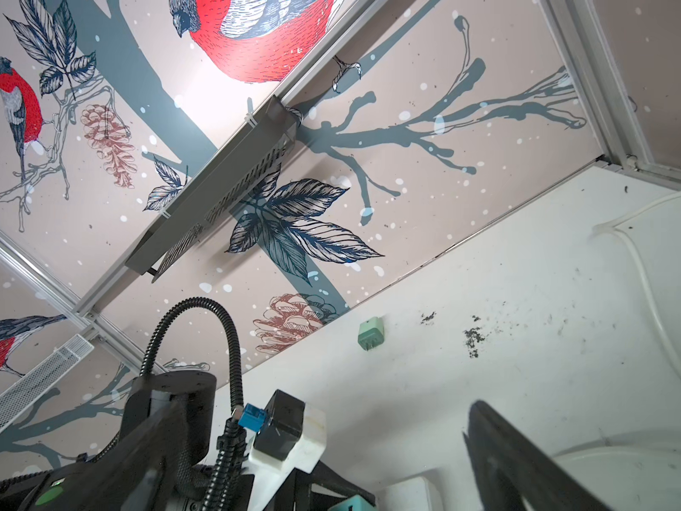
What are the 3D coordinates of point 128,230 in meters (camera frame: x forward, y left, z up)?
(0.687, 0.530, 0.060)

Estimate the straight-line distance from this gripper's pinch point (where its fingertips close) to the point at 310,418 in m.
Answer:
0.137

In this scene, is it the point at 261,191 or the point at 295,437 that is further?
the point at 261,191

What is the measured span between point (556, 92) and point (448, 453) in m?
0.541

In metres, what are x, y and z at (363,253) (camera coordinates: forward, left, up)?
(0.656, -0.050, 0.006)

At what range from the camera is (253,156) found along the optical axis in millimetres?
424

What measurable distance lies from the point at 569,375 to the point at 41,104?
1.005m

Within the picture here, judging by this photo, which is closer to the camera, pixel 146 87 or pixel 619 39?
pixel 619 39

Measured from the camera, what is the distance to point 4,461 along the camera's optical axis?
1.853ft

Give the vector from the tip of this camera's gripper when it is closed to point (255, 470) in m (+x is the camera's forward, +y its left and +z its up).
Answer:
(0.122, 0.059, -0.104)

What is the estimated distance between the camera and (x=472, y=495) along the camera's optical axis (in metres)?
0.273

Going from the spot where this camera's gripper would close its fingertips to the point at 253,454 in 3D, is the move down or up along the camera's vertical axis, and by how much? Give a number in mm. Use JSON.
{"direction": "down", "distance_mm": 83}

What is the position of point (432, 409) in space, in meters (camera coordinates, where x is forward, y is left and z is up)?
(0.360, -0.111, -0.175)

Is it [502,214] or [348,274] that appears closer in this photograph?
[502,214]

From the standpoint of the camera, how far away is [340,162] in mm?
578

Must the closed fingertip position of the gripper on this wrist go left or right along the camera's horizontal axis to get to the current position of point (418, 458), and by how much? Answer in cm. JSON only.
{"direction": "right", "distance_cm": 9.2}

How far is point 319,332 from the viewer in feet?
2.242

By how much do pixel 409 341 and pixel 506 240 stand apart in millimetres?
228

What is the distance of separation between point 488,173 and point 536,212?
108mm

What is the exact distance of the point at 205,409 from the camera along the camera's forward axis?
0.249 meters

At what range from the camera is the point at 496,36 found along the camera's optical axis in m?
0.465

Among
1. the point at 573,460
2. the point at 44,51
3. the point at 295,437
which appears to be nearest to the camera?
the point at 295,437

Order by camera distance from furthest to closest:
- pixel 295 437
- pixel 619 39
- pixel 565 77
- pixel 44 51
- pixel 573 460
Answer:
pixel 44 51
pixel 565 77
pixel 619 39
pixel 573 460
pixel 295 437

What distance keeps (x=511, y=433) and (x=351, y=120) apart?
54.5 centimetres

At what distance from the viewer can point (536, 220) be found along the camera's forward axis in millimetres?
486

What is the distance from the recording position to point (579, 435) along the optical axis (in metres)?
0.257

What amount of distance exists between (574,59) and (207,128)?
646mm
